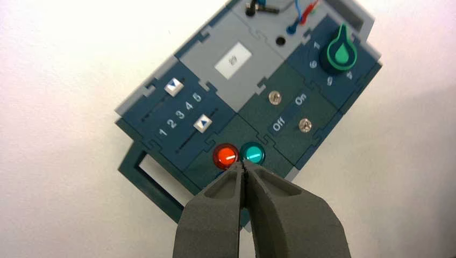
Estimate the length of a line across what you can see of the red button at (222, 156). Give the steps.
True size ≈ 3.2 cm
Edges: (214, 163), (235, 146)
Apparent size = √((235 − 214)² + (163 − 146)²) = 27 px
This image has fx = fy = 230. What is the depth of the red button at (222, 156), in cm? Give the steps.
Distance from the camera = focal length × true size / apparent size = 230 × 3.2 / 27 = 27.3 cm
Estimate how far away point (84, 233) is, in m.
0.336
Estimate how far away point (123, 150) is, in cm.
35.6
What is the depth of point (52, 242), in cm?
33.0
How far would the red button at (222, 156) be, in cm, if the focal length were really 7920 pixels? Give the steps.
Distance from the camera = focal length × true size / apparent size = 7920 × 3.2 / 27 = 938.7 cm
